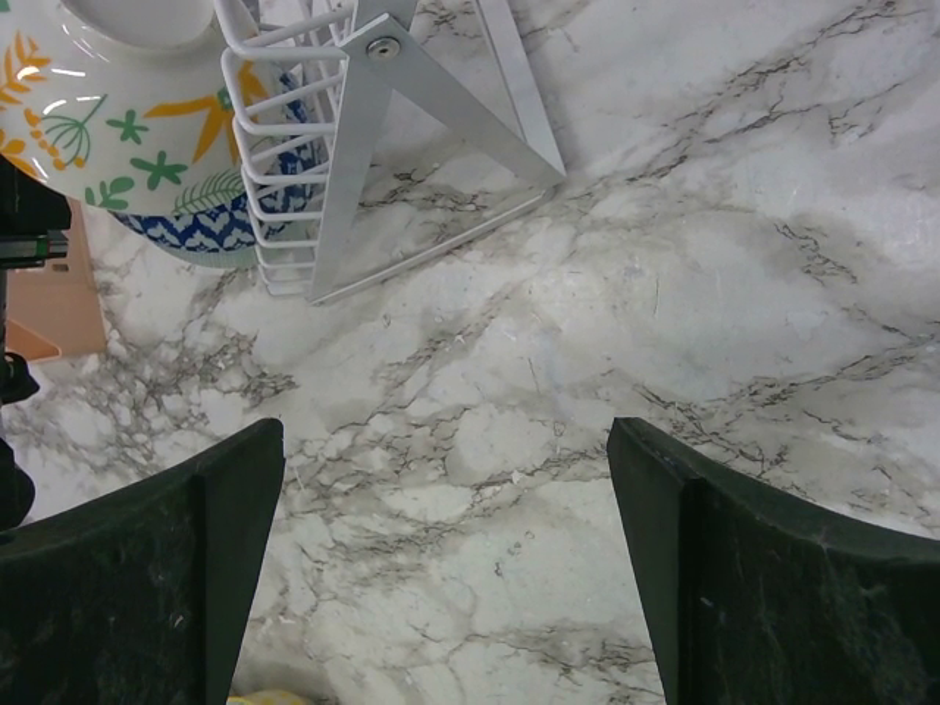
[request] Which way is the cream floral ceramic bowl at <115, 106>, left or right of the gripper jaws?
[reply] Left for the cream floral ceramic bowl at <115, 106>.
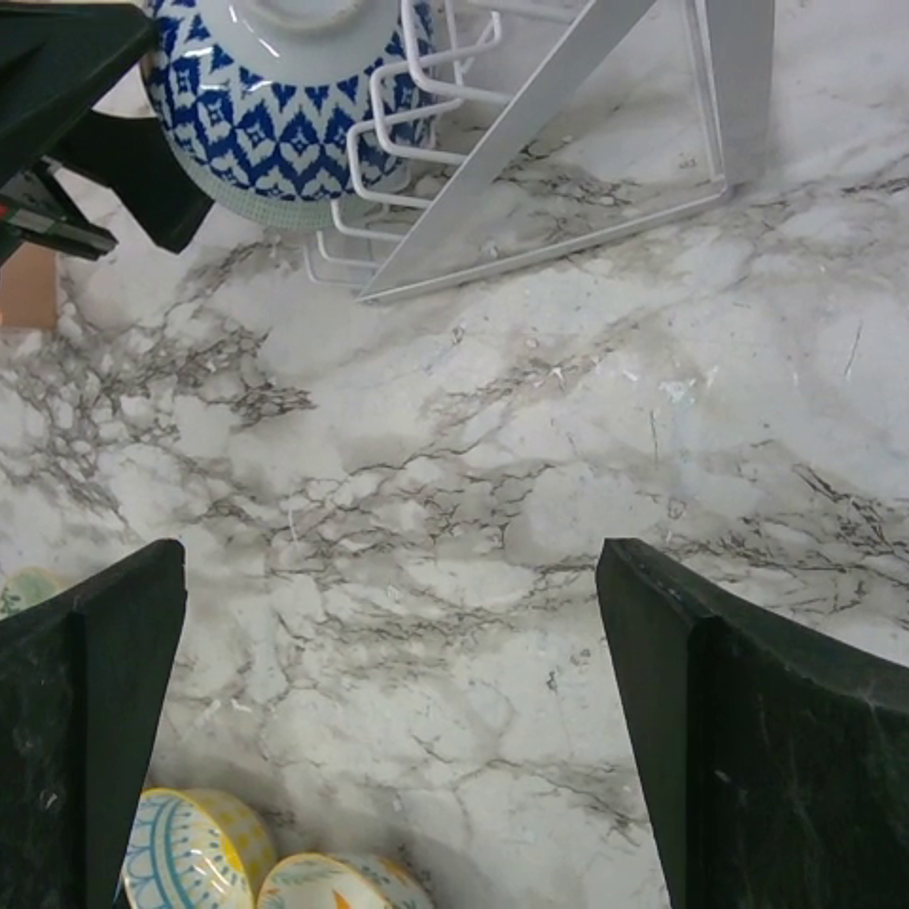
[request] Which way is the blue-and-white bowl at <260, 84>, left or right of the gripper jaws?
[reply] Left for the blue-and-white bowl at <260, 84>.
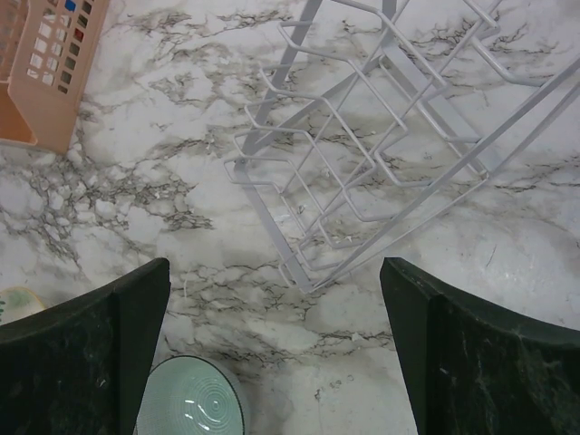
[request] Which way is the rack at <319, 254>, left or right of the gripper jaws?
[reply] Right for the rack at <319, 254>.
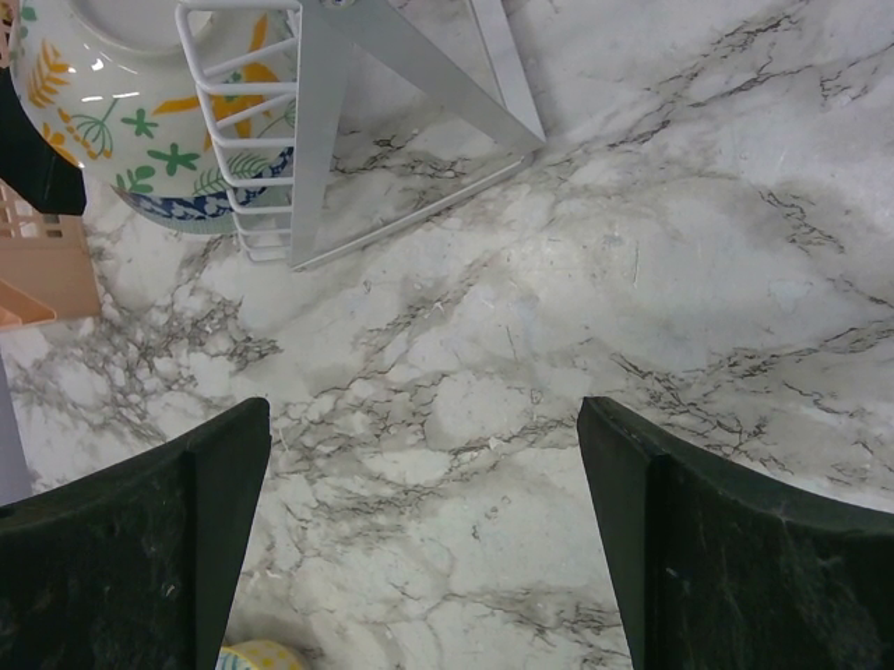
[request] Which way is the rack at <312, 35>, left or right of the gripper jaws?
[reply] Left for the rack at <312, 35>.
